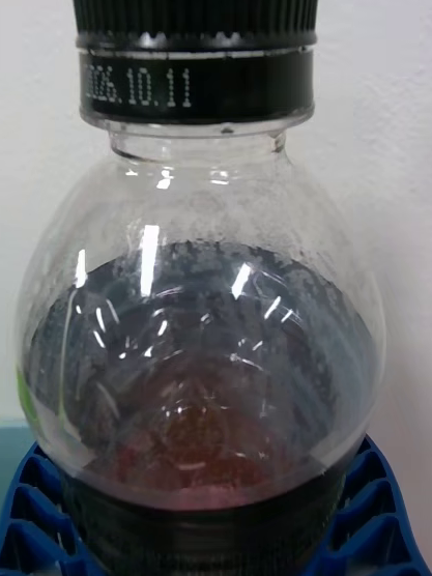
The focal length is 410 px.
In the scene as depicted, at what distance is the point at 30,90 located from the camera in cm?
16.3

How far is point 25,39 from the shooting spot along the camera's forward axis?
15.4 centimetres

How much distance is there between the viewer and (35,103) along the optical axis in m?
0.17

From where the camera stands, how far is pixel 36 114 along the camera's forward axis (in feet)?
0.55

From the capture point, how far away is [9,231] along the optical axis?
8.11 inches

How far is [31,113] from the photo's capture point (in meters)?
0.17

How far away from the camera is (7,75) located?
163 millimetres
